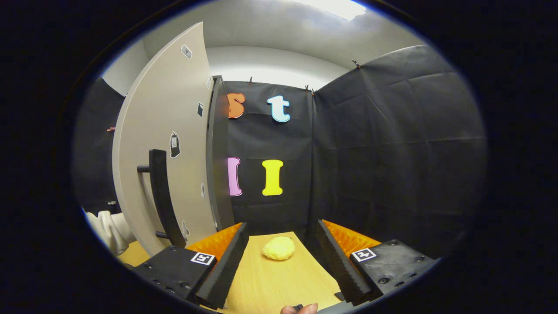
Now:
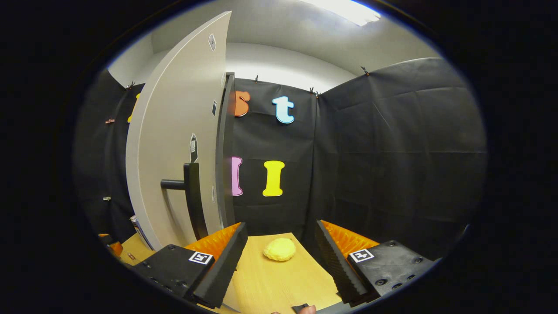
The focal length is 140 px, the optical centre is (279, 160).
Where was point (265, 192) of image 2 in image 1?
[264, 192]
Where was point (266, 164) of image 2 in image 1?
[264, 163]
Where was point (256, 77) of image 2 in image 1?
[250, 79]
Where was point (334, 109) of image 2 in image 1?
[329, 105]
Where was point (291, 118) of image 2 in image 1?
[287, 117]
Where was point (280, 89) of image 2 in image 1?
[275, 88]
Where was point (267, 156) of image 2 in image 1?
[264, 155]
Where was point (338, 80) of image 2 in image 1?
[333, 77]
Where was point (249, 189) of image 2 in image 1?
[248, 189]
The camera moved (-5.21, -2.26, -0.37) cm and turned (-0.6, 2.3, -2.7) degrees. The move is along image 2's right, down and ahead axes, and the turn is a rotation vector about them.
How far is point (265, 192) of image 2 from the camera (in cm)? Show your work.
In image 1: (264, 192)
Lens distortion: too large to triangulate
Estimated depth ≈ 101.1 cm
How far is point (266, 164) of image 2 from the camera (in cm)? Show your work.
In image 1: (264, 163)
Lens distortion: small
With the camera's turn undone = (264, 163) rotated by (0.6, -2.3, 2.7) degrees = (258, 161)
Parallax in x = 258 - 266 = -8 px, too small to triangulate
Estimated depth ≈ 100.7 cm
